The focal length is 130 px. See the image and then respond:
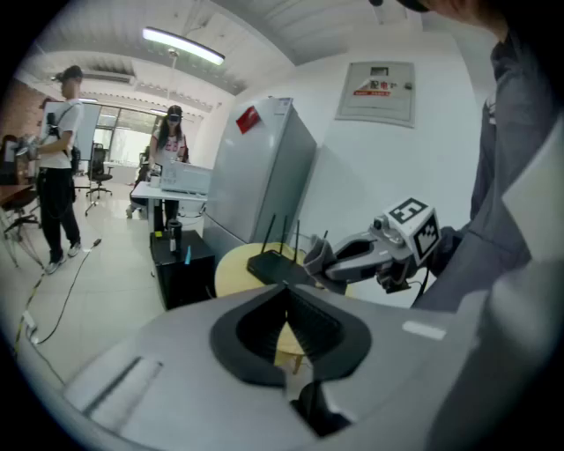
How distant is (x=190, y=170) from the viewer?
3.109ft

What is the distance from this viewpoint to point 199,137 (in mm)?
3026

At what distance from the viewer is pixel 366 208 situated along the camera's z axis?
610 millimetres

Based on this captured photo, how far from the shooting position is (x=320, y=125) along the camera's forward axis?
3.183 feet

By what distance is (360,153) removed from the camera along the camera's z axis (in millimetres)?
614

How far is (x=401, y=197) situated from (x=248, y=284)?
2.454 feet

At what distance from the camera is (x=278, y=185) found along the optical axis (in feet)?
2.525

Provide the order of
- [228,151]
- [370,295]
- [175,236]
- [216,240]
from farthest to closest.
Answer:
[216,240], [228,151], [175,236], [370,295]

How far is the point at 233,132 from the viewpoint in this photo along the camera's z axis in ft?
2.471

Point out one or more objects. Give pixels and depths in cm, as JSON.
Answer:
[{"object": "tall grey cabinet", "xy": [264, 166], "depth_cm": 63.5}, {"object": "router", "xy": [277, 264], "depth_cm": 52.5}]

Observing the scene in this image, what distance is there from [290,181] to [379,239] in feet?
2.462

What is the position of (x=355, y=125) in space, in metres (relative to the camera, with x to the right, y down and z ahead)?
(0.420, -0.573, 0.616)

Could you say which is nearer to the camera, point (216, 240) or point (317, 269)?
point (317, 269)

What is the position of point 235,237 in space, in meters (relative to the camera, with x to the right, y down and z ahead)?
(-0.289, 0.084, 0.776)

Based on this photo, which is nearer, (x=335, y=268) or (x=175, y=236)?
(x=335, y=268)

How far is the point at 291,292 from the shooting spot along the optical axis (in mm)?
97

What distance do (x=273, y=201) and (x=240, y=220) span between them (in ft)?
0.753

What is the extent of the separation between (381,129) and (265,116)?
2.065ft
